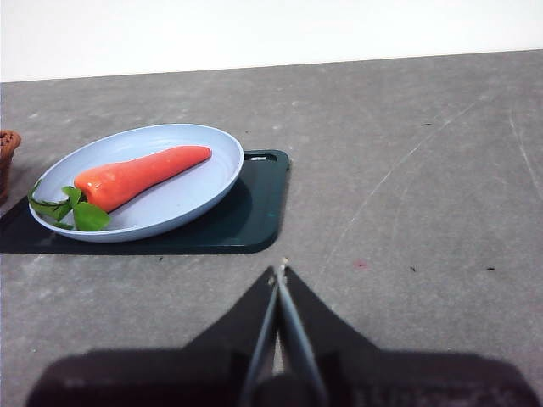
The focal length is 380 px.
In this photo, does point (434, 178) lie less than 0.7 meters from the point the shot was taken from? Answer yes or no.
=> Yes.
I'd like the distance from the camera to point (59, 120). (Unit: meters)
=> 0.598 meters from the camera.
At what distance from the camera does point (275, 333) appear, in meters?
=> The depth is 0.115 meters.
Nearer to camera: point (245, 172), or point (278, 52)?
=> point (245, 172)
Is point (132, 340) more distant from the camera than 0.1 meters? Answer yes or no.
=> Yes.
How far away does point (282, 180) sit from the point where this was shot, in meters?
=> It's roughly 0.382 meters from the lens.
